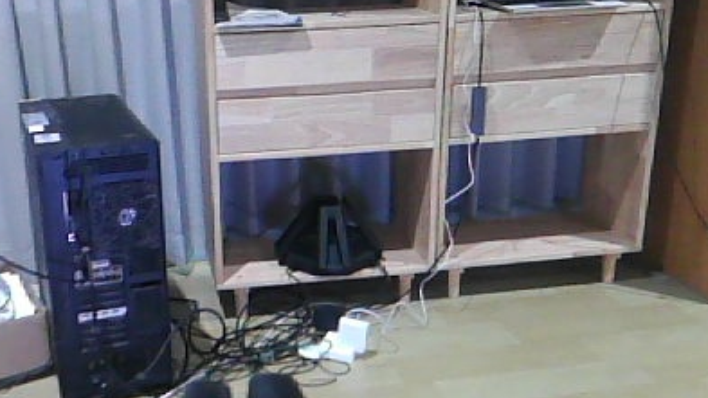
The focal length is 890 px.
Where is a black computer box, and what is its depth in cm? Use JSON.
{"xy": [99, 245], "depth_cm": 185.5}
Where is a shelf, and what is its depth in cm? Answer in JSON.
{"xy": [332, 92], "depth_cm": 216.6}
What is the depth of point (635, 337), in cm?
220.6
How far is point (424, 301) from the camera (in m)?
2.432
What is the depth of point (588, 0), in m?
2.254
